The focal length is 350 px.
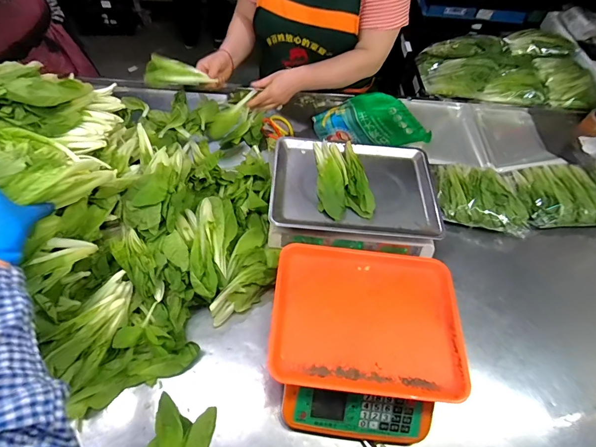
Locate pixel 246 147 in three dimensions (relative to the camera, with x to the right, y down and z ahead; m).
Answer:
(-0.137, -0.201, 0.912)

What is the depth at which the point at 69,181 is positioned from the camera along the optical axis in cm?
50.3

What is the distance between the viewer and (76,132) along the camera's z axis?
23.69 inches

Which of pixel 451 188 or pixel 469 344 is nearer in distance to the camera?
pixel 469 344

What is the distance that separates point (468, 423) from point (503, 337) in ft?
0.580

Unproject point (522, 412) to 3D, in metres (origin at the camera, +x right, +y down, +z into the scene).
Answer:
(0.380, 0.321, 0.607)

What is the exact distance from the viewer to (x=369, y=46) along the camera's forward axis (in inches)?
34.59

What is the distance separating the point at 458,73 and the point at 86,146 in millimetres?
987

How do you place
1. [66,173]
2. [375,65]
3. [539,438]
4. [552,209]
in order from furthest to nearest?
[375,65]
[552,209]
[539,438]
[66,173]

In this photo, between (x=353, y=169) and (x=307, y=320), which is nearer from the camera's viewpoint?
(x=307, y=320)

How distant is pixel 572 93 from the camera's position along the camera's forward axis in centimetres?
97.0

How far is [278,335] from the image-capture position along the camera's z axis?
1.761 feet

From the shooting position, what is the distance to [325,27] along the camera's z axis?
852mm

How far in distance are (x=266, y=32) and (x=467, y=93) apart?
1.894 feet

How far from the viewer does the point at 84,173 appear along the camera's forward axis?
53.6 cm

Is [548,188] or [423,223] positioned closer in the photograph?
[423,223]

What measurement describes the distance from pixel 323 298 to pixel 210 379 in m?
0.246

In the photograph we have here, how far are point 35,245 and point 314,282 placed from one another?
0.413m

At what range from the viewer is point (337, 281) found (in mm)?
609

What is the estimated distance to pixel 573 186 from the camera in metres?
0.816

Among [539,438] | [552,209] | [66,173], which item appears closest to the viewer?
[66,173]

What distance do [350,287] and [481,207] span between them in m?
0.393

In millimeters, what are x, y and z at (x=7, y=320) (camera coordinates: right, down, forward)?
(-281, 93, 323)
